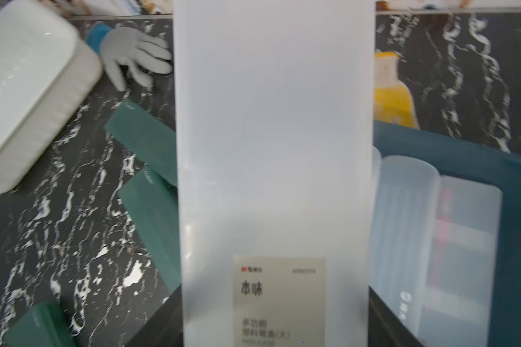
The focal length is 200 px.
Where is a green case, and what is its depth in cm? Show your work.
Location: (136, 128)
Edge pixels: (138, 158), (164, 124)
Size in pixels = √((164 - 138)² + (158 - 124)²) = 43 px
Physical size ≈ 7.1 cm
Distance = focal length · physical size / size in pixels = 200 · 7.1 / 43 = 33.0 cm
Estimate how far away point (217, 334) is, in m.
0.063
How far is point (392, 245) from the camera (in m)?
0.244
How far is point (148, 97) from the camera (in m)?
0.404
